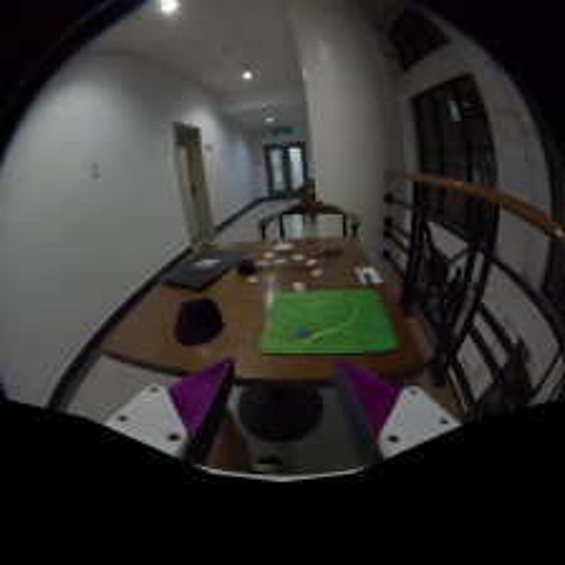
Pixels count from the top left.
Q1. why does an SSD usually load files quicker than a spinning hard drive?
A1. An SSD has no moving parts, so it doesn't have to wait for a platter to spin or a head to seek.

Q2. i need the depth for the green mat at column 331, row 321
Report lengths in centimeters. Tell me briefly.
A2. Roughly 43.6 centimeters from the viewpoint.

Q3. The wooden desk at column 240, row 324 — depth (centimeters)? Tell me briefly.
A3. It's about 45.8 centimeters away.

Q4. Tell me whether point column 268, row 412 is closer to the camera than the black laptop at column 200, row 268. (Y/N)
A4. N

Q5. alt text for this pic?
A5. A two-jaw gripper faces a table with a mat, a laptop and small items in a hallway.

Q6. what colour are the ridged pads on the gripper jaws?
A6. purple

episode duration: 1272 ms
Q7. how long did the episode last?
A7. The episode lasted 1272 ms.

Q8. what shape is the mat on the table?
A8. rectangle with rounded corners

